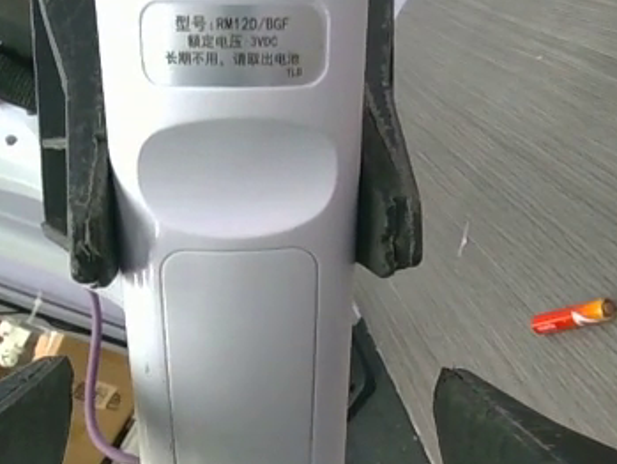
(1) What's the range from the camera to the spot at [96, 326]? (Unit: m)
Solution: The spot at [96, 326] sits about 0.497 meters away.
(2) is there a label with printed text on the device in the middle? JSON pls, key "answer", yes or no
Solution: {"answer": "yes"}
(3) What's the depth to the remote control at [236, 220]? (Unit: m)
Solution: I'd estimate 0.116 meters.
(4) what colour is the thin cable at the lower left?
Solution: purple
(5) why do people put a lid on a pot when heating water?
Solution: It keeps the heat and steam in, so the water boils faster.
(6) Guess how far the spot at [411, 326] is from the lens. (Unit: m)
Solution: I'd estimate 0.462 meters.
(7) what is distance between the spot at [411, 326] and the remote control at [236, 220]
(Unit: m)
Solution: It comes to 0.361 meters.
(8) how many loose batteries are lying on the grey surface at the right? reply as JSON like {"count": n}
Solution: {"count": 1}
